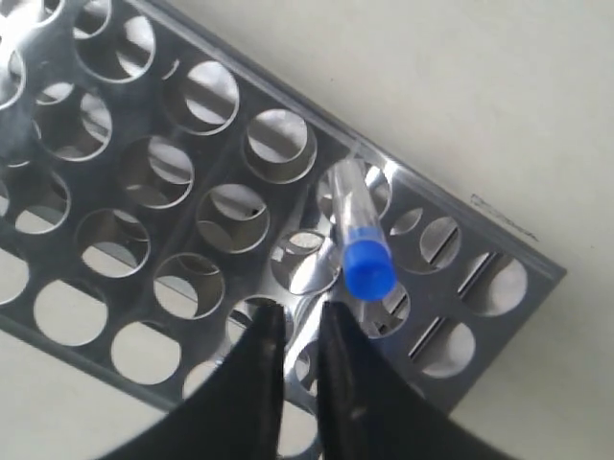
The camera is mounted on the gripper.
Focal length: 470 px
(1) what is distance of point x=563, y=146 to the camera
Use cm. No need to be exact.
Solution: 23
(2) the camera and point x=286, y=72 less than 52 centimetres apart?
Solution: yes
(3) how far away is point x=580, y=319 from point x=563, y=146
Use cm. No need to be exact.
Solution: 9
